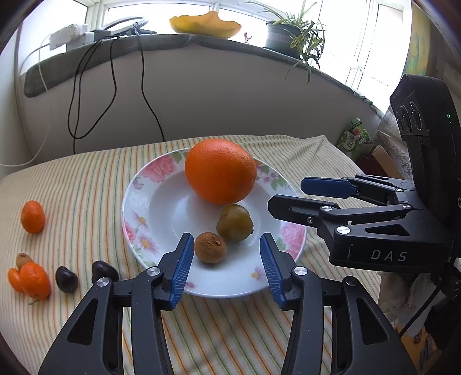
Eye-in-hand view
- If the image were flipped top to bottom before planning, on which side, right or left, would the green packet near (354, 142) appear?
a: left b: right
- b
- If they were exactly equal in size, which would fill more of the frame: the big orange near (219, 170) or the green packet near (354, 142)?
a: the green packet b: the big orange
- b
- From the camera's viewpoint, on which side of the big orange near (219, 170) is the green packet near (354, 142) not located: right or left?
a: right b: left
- b
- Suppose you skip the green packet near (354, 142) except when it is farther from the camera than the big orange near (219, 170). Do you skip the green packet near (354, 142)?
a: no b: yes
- a
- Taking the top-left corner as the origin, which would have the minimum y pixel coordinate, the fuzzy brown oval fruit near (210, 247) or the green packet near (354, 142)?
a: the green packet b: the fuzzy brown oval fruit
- a
